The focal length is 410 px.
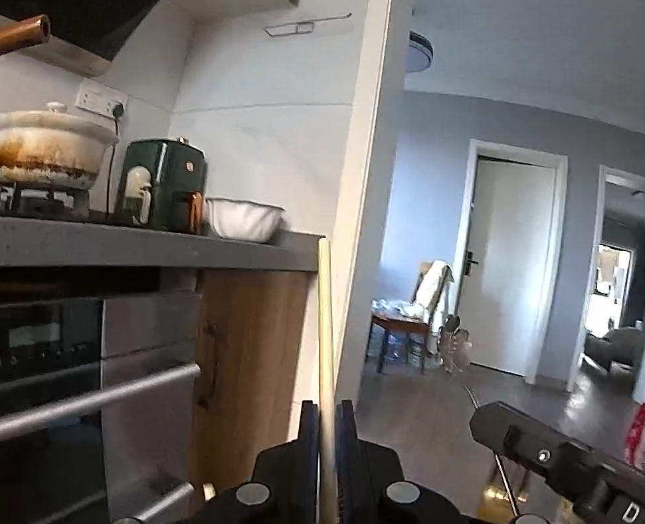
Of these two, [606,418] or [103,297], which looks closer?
[103,297]

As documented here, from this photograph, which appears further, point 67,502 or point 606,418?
point 606,418

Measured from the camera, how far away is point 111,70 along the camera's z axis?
3.115 ft

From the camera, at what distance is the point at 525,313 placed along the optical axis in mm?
3306

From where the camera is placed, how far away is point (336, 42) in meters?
1.02

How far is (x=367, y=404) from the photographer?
7.119 ft

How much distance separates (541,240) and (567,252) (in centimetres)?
28.0

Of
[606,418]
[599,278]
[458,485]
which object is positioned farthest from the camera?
[599,278]

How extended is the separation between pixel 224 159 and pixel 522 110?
125.11 inches

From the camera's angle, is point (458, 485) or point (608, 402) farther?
point (608, 402)

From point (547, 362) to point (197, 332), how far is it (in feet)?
10.97

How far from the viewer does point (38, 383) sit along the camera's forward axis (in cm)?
34.9

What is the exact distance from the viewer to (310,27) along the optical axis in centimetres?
105.7

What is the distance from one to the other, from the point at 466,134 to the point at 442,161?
35.0 cm

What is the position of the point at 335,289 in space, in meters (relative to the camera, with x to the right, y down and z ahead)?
(0.031, 0.066, 0.997)

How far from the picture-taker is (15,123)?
49.0 cm

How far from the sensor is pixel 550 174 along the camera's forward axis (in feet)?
10.76

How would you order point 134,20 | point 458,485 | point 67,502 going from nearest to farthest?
point 67,502, point 134,20, point 458,485

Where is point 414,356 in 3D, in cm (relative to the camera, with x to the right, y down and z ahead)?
(75.4, 75.6, 321.0)

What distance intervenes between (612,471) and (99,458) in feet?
1.79

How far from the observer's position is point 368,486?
7.8 centimetres

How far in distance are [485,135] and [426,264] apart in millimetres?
1348

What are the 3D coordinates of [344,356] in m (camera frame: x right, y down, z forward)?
(0.057, 0.245, 1.038)
